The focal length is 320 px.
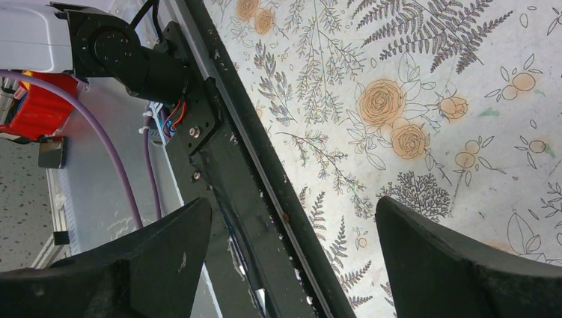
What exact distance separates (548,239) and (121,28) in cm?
40.9

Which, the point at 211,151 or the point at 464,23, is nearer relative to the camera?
the point at 464,23

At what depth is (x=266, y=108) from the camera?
348 millimetres

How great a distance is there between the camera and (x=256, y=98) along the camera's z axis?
0.359 meters

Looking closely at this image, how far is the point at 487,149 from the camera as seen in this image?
0.695 feet

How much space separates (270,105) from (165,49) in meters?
0.220

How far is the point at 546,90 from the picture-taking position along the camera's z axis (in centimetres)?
19.4

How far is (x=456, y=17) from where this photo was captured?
232 mm

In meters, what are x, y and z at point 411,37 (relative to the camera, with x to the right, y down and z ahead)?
(0.103, -0.096, 0.253)

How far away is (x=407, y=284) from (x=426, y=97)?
0.175 m

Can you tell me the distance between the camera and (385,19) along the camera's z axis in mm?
269

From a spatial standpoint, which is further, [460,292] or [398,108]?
[398,108]

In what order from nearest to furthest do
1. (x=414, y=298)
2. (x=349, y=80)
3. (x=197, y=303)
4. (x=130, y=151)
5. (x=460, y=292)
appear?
(x=460, y=292) → (x=414, y=298) → (x=349, y=80) → (x=197, y=303) → (x=130, y=151)

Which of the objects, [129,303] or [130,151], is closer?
[129,303]

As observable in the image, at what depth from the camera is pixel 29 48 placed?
30.1 centimetres

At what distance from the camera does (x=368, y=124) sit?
0.270m

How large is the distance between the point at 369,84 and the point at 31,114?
72.9 cm

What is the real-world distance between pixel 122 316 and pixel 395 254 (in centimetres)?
9.1

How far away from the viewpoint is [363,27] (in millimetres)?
281

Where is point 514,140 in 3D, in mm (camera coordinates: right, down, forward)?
(152, -12, 203)

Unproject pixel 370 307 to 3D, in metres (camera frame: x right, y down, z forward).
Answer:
(0.072, 0.119, 0.255)

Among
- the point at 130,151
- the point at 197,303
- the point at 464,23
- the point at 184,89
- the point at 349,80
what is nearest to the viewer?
the point at 464,23

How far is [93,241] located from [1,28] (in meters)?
0.420
